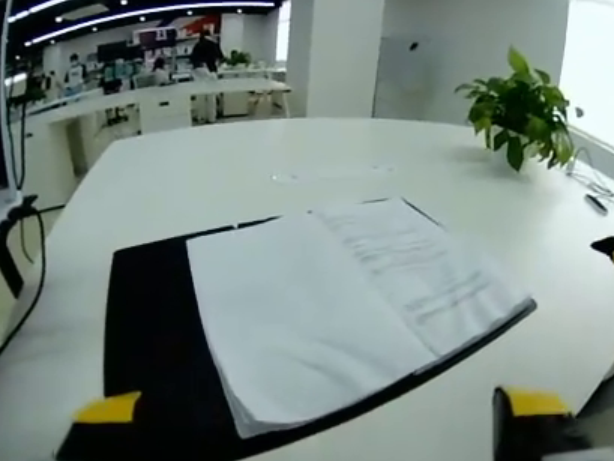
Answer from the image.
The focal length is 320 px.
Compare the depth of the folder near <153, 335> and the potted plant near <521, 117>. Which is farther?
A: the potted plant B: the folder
A: the potted plant
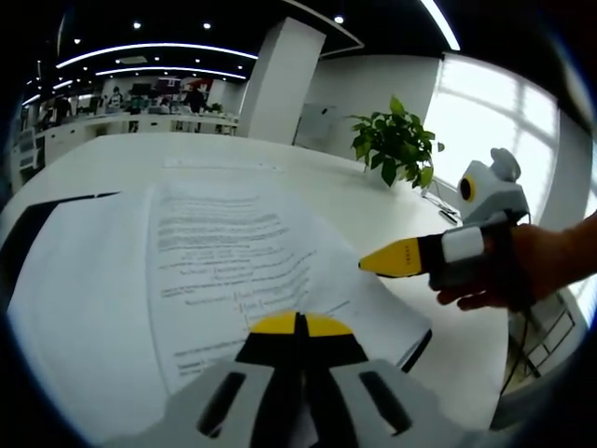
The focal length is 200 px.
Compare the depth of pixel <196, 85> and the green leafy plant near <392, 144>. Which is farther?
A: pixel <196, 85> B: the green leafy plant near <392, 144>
A: pixel <196, 85>
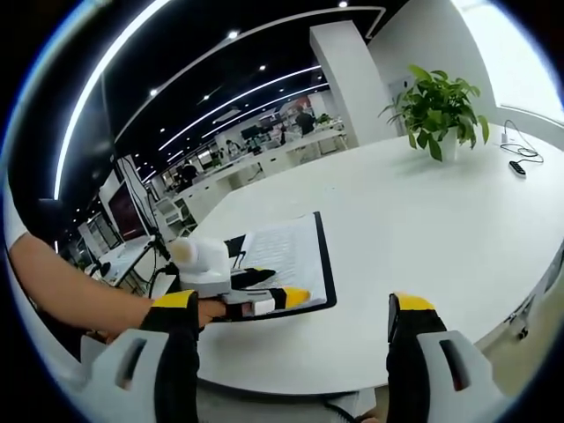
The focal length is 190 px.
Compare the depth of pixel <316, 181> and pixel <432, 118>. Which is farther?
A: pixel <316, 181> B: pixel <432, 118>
A: pixel <316, 181>
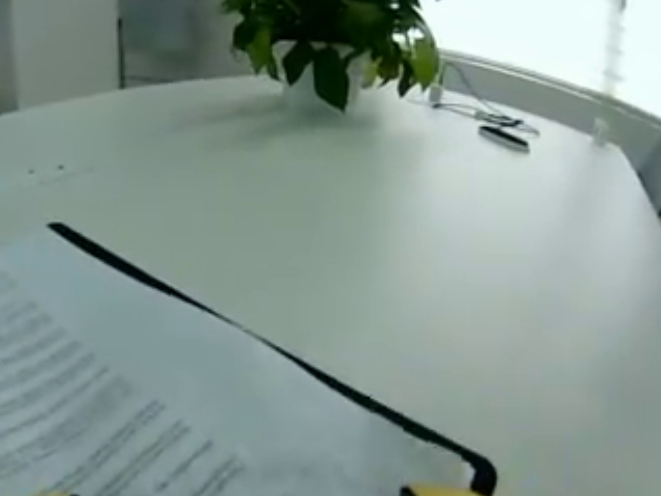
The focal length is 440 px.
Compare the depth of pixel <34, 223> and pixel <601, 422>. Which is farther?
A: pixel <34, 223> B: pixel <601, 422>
A: pixel <34, 223>
